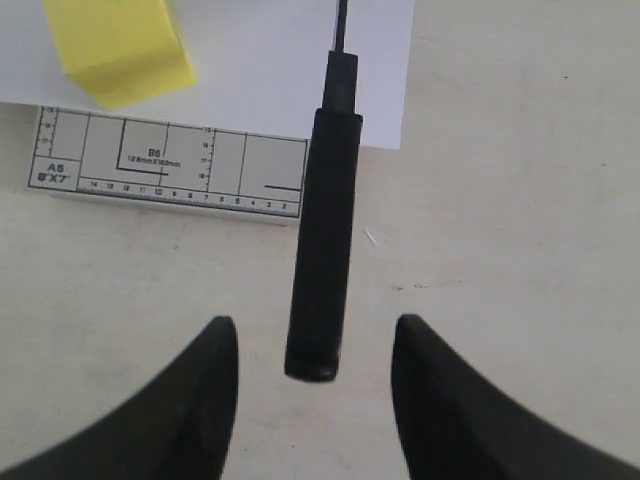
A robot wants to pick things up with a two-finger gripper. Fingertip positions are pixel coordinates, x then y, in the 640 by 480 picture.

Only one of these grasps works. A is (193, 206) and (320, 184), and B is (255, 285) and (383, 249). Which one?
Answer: B

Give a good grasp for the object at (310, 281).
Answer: [[279, 185], [378, 196]]

